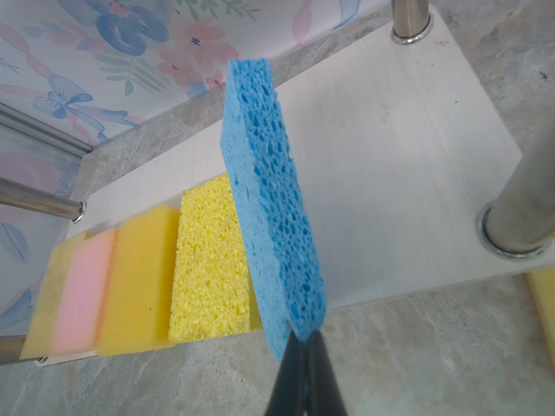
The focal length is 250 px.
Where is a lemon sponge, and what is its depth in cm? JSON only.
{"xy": [211, 257], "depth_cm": 19.5}
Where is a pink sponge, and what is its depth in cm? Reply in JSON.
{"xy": [83, 291], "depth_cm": 23.5}
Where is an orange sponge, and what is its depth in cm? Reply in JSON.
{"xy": [141, 277], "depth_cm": 20.9}
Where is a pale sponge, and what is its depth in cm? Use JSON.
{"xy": [41, 307], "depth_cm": 27.6}
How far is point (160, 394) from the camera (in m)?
0.28
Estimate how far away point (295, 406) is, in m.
0.06
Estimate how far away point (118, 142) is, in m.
0.52
